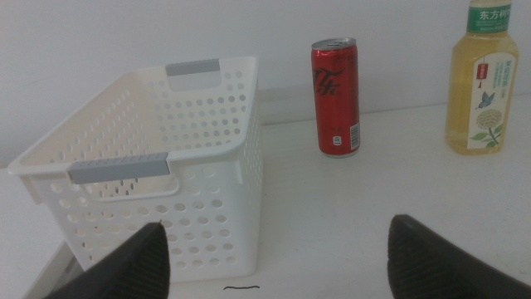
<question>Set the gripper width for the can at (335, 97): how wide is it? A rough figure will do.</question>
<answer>~5 centimetres</answer>
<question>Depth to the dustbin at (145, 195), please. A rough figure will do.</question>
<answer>~27 centimetres</answer>
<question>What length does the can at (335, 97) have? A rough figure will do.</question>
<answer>~15 centimetres</answer>
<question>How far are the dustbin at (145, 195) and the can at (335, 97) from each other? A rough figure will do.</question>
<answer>~27 centimetres</answer>
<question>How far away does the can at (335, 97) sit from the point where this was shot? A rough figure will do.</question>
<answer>~45 centimetres</answer>
